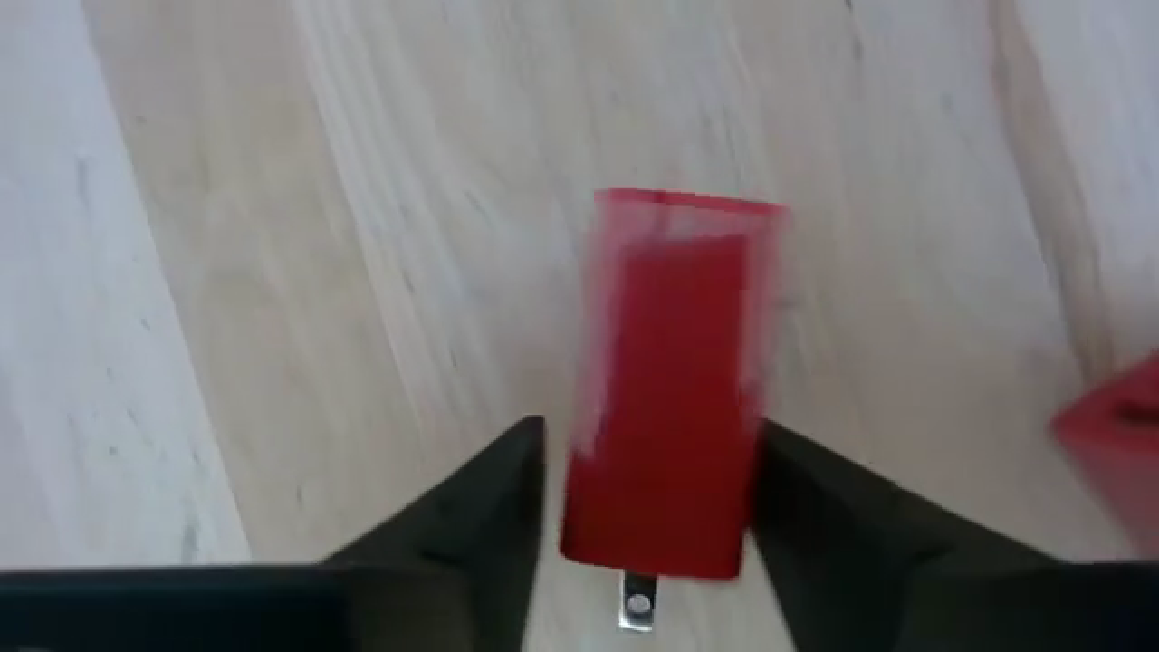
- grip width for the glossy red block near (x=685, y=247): 0.027 meters
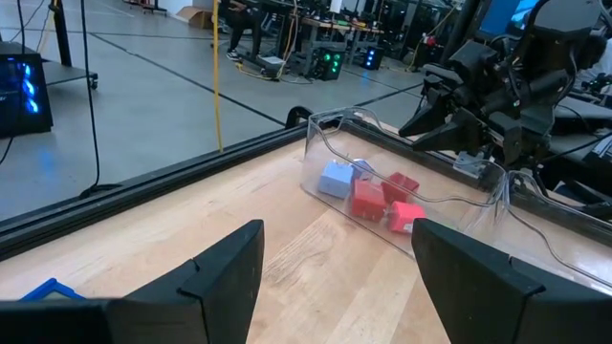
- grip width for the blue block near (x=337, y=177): 0.042 meters
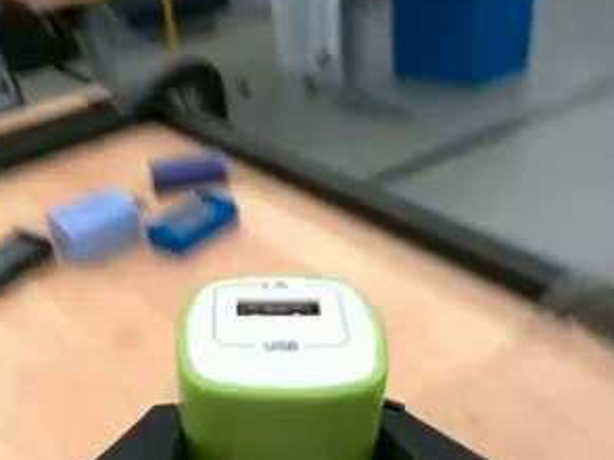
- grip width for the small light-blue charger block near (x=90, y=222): 0.062 meters
